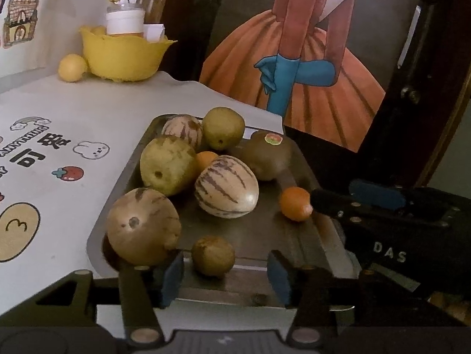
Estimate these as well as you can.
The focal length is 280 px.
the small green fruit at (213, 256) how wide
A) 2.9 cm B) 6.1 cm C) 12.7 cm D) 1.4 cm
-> A
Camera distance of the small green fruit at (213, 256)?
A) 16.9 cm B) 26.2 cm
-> A
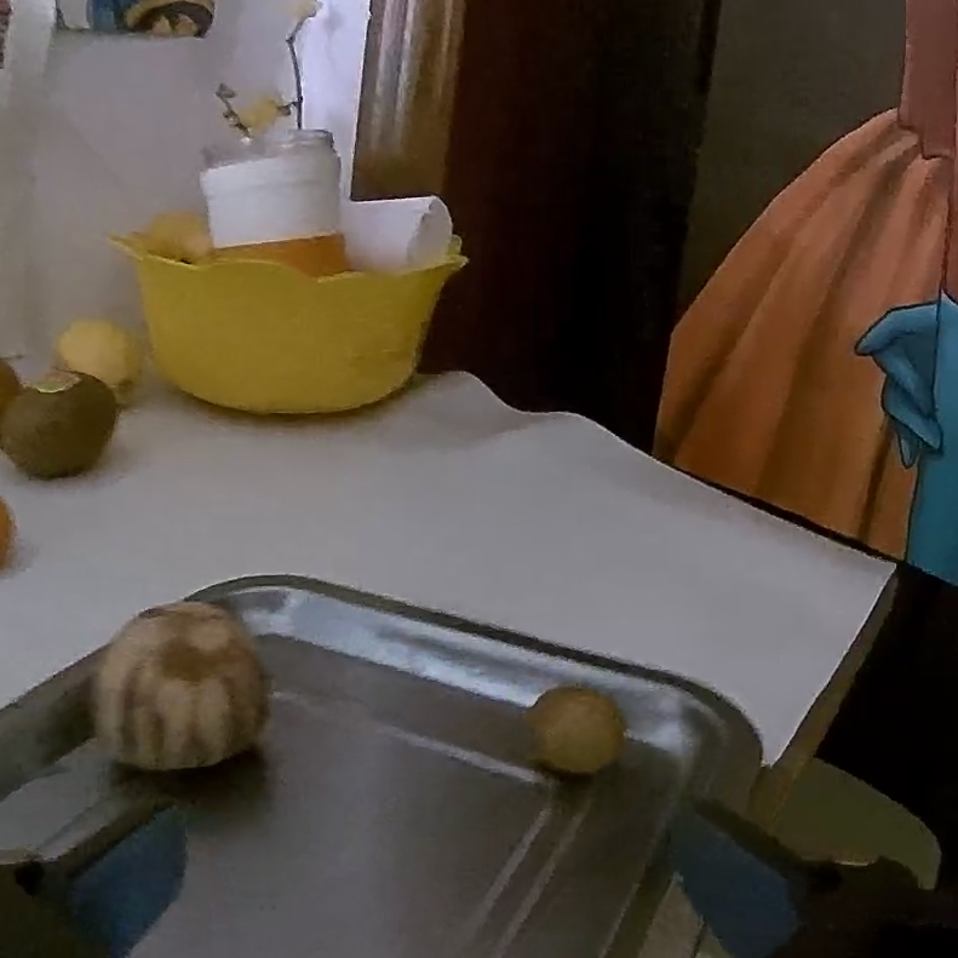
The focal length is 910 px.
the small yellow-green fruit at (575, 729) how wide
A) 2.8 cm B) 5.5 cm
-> A
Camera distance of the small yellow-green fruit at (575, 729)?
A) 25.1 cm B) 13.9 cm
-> A
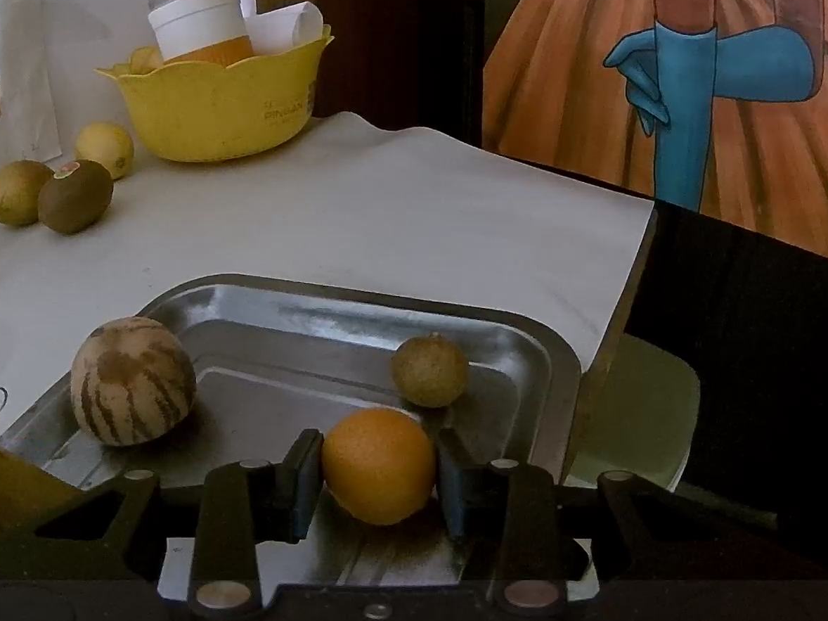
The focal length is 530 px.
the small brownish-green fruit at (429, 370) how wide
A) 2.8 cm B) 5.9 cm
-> A
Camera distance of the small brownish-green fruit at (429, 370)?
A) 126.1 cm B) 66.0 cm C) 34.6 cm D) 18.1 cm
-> D
